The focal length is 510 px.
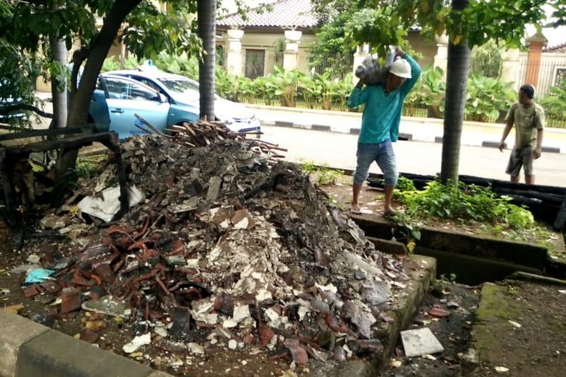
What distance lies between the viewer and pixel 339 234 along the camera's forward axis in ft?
14.5

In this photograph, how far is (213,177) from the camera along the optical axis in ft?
14.5

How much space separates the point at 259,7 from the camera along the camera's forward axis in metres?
14.8

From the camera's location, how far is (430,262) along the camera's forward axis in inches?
184

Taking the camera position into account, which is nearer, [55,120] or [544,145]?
[55,120]

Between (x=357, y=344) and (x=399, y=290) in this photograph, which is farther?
(x=399, y=290)

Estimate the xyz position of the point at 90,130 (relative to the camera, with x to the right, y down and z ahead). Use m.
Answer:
(-1.89, -0.57, 5.02)

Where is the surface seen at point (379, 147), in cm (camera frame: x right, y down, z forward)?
(106, -45, 562)

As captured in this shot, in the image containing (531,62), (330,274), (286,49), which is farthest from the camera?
(286,49)

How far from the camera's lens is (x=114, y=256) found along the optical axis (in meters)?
3.72

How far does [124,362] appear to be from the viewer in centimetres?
260

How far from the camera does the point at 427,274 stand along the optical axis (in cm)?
446

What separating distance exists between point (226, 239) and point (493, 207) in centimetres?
340

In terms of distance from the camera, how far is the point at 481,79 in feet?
56.4

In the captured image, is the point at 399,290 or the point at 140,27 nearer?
the point at 399,290

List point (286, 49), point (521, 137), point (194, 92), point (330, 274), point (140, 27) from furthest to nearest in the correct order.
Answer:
point (286, 49)
point (194, 92)
point (521, 137)
point (140, 27)
point (330, 274)

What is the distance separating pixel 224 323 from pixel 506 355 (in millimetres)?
1731

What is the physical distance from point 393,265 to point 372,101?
1.98 metres

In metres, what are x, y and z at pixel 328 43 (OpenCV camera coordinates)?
(1.88, -5.99, 21.06)

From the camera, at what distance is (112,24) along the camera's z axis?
496cm

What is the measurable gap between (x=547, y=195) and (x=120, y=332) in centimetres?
518

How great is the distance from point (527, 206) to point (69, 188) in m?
5.06

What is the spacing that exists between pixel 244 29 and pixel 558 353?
77.2ft
